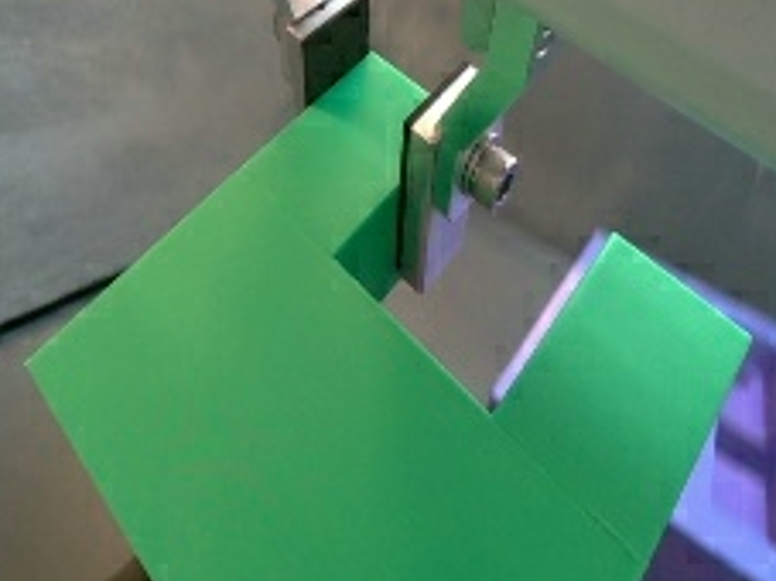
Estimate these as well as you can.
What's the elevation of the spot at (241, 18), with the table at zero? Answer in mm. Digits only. 97
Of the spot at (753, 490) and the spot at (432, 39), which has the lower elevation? spot at (753, 490)
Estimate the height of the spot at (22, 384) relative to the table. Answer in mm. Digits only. 0
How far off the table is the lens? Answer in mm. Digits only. 198
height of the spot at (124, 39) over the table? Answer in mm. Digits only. 91
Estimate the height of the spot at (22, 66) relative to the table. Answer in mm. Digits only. 84
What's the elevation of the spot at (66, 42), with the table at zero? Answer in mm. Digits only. 92
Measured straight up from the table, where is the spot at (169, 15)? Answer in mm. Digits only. 100
